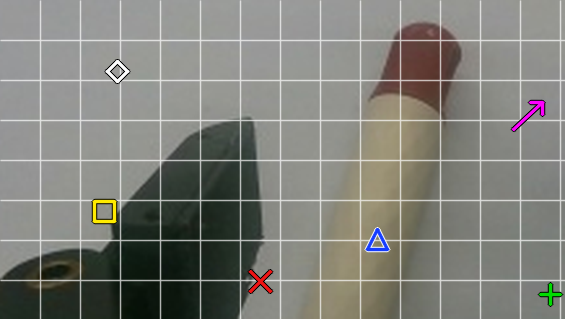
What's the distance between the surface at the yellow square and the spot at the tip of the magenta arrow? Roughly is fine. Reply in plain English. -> The real-world distance between the surface at the yellow square and the spot at the tip of the magenta arrow is approximately 141 millimetres.
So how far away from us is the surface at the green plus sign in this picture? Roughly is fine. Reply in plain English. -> Judging by eye, the surface at the green plus sign is 141 millimetres from the camera.
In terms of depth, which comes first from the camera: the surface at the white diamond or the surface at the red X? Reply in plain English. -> Between the surface at the white diamond and the surface at the red X, the one closer to the camera is the surface at the red X.
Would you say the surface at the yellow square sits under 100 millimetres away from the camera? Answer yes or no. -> No.
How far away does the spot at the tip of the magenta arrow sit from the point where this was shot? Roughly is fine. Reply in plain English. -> From the viewpoint of this photo, the spot at the tip of the magenta arrow is 170 millimetres away.
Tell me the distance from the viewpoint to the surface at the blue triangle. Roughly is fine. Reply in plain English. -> Looking through the camera, the surface at the blue triangle is about 149 millimetres away.
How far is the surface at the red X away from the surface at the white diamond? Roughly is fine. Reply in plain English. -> distance from the surface at the red X to the surface at the white diamond is roughly 98 millimetres
